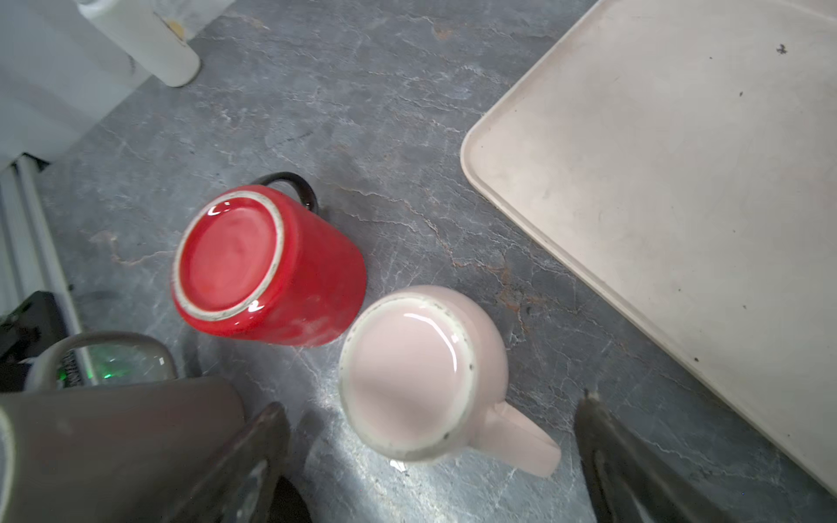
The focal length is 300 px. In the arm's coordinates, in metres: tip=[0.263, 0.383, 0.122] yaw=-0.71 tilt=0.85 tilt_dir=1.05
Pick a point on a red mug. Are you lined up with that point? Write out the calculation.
Red mug: pixel (267, 267)
Spot straight below the gripper: (463, 394)
Gap right in the image ≈ -0.089 m
Gap up in the image ≈ 0.062 m
Image right, in the arm's axes = (cos(yaw), sin(yaw)) = (cos(-0.71), sin(-0.71)) = (0.758, -0.652)
Image up, in the arm's axes = (-sin(yaw), cos(yaw)) = (0.652, 0.758)
Move = gap right × image right + gap up × image up = -0.089 × (0.758, -0.652) + 0.062 × (0.652, 0.758) = (-0.027, 0.105) m
New position = tip + move = (0.263, 0.383) + (-0.027, 0.105) = (0.236, 0.488) m
Length of the move = √((-0.027)² + 0.105²) = 0.108 m
Lined up (within 0.02 m)? 0.108 ≥ 0.02, so no
